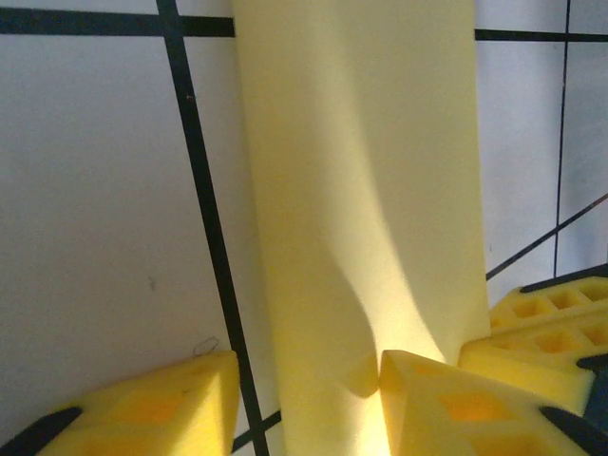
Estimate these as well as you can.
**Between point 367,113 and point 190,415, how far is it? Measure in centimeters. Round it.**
8 cm

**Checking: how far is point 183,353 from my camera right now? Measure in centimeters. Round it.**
9 cm

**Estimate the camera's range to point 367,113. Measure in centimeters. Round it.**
10 cm

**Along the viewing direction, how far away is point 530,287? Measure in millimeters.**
149 mm

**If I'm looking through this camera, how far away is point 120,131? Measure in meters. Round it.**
0.07 m

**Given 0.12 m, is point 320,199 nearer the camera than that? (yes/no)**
Yes

